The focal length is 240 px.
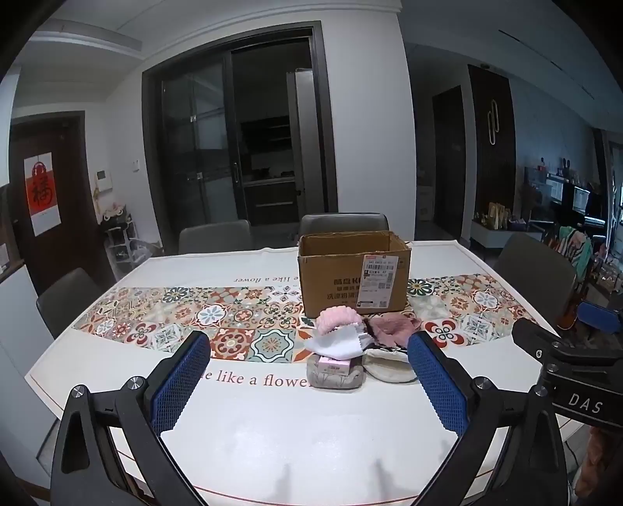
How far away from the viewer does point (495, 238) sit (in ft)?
6.419

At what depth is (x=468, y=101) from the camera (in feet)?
5.900

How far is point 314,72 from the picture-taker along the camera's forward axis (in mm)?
1291

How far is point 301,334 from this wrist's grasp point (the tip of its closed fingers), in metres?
0.369

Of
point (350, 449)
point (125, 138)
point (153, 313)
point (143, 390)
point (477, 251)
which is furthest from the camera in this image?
point (477, 251)

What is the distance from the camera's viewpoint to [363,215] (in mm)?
935

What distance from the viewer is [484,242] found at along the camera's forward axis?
2.065 meters

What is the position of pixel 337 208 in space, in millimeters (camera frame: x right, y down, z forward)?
(207, -403, 1667)

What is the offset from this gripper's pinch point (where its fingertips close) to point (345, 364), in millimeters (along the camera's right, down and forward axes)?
(59, 123, 222)

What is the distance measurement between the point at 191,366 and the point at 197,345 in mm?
11

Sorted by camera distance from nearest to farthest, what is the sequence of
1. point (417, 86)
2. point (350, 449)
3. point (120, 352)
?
point (350, 449) < point (120, 352) < point (417, 86)

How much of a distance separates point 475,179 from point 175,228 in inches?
125.52

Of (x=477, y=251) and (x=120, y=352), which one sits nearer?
(x=120, y=352)

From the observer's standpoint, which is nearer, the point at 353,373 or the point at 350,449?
the point at 350,449

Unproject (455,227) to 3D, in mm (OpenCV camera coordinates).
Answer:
(2007, -512, 2800)

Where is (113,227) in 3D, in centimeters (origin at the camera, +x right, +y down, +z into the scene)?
(-172.1, -32.8, 158.1)

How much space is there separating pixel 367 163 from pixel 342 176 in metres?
0.201

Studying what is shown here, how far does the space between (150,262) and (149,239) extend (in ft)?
3.916

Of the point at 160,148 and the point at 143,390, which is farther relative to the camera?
the point at 160,148

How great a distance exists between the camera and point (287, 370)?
39.8 centimetres

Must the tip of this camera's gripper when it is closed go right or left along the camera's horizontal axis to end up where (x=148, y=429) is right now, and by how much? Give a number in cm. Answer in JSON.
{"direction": "left", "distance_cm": 4.8}

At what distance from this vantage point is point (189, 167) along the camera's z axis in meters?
1.690

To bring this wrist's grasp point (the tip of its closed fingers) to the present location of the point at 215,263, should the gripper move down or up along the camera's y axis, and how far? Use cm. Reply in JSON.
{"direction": "up", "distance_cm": 4.0}

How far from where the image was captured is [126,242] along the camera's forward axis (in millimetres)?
1668

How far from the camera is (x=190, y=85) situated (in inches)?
54.13

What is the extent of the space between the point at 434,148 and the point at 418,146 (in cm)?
27.1

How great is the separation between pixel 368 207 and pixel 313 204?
442mm
